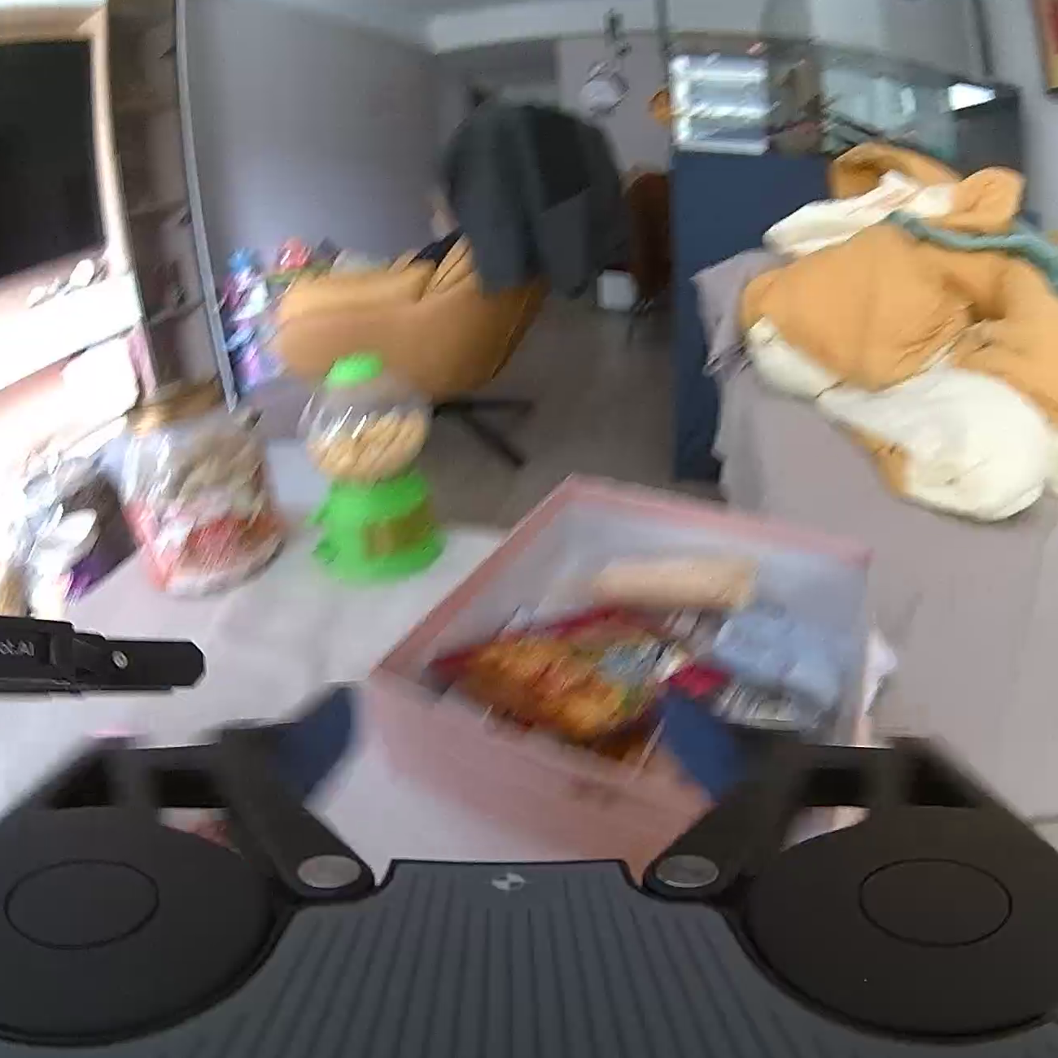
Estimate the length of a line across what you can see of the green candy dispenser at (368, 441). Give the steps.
True span ≈ 15.7 cm
Endpoints: (361, 353), (380, 580)
Apparent span = √((380 - 361)² + (580 - 353)²) = 228 px
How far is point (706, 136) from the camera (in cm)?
117.7
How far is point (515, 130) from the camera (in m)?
1.110
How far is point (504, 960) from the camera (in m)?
0.044
